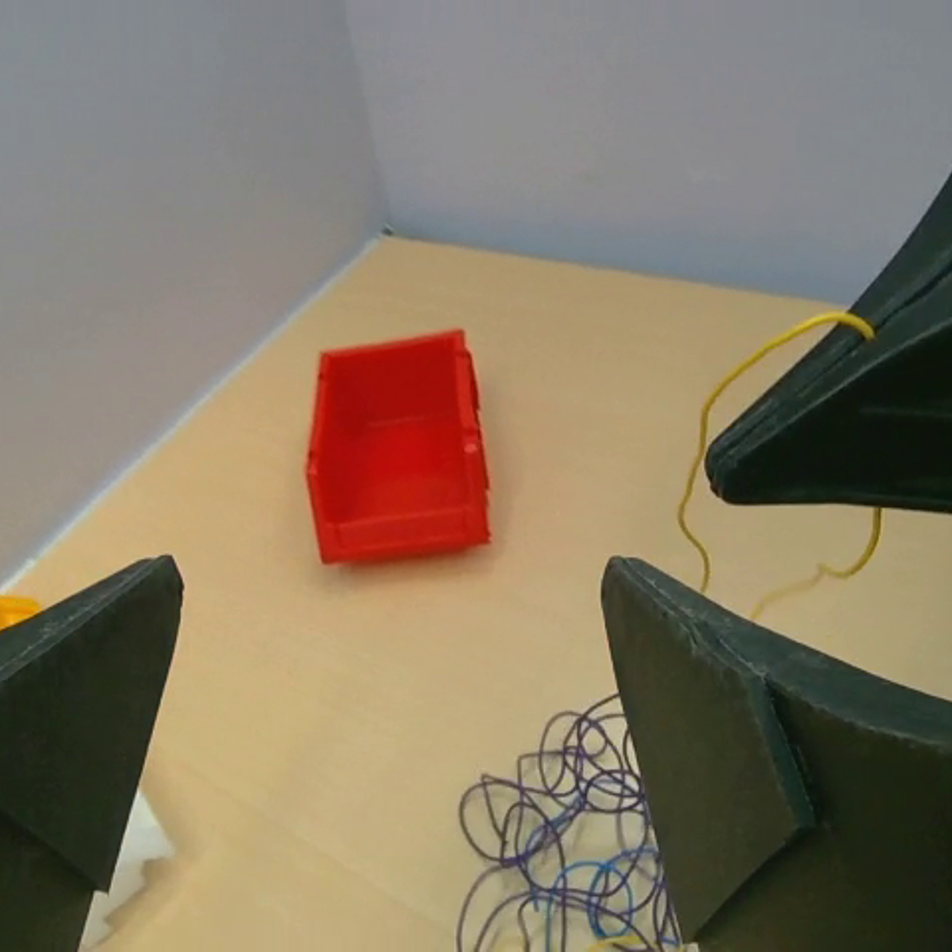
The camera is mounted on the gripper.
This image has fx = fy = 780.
Looking at this photo, what's the depth of the red bin seen at (x=399, y=480)? Reply in plain English.
Answer: The distance from the camera to the red bin seen at (x=399, y=480) comes out to 62 cm.
How wide is the red bin seen at (x=399, y=480) from the gripper's point of view? Reply in plain English.
Answer: To grasp the red bin seen at (x=399, y=480), the gripper must open about 12 cm.
